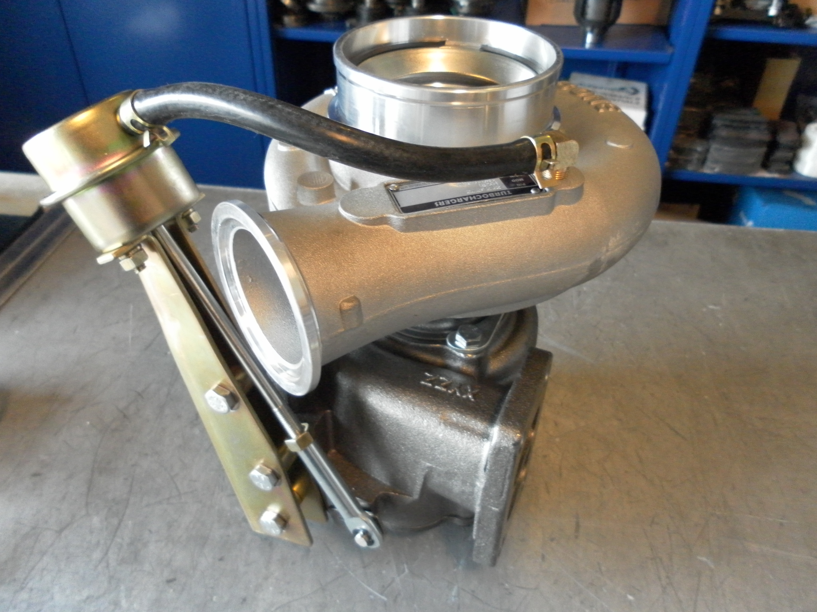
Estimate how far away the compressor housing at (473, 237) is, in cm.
32.4
